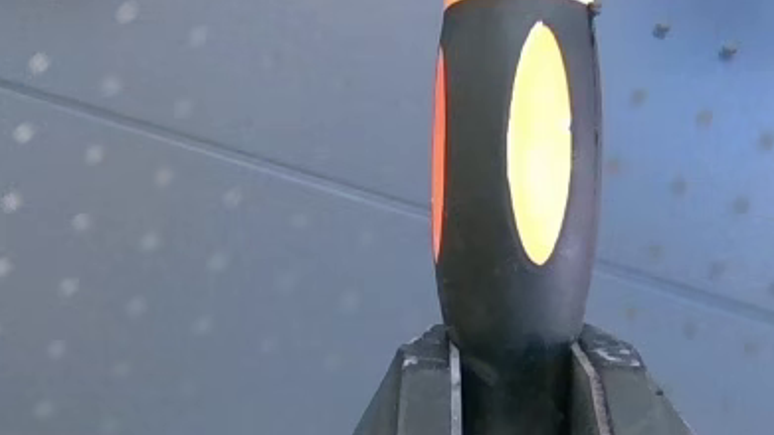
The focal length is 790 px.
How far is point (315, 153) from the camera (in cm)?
27.3
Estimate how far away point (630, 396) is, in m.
0.101
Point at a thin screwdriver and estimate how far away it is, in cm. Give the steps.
Position in the image: (517, 153)
Edge pixels: (440, 287), (588, 287)
Size in the image = 588 - 440 = 148 px
True size ~ 2.2 cm
Distance = focal length * true size / size in the image = 790 * 2.2 / 148 = 11.7 cm
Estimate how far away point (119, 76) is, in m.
0.265
